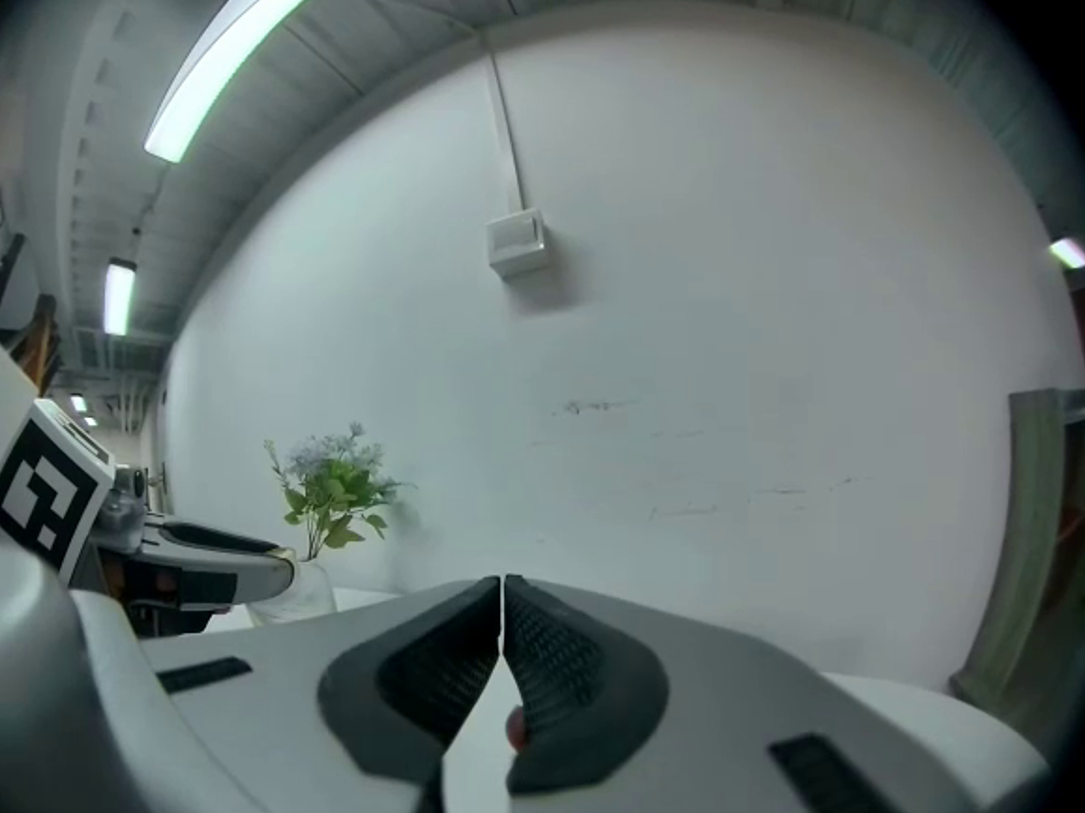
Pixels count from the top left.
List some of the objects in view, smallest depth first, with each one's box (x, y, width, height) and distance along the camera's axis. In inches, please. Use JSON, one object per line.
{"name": "green leafy plant", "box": [264, 423, 139, 137], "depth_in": 13.3}
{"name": "white wall switch box", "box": [487, 208, 62, 71], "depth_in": 13.9}

